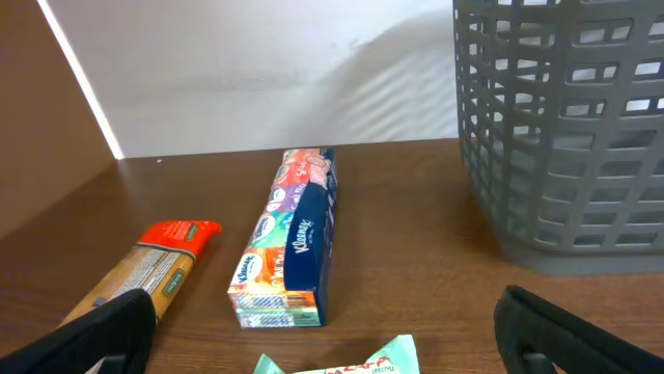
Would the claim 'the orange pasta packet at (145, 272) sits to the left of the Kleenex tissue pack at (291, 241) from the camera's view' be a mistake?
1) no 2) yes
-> 1
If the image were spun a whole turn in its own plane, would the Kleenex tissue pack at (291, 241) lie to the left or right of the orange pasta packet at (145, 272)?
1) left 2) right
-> 2
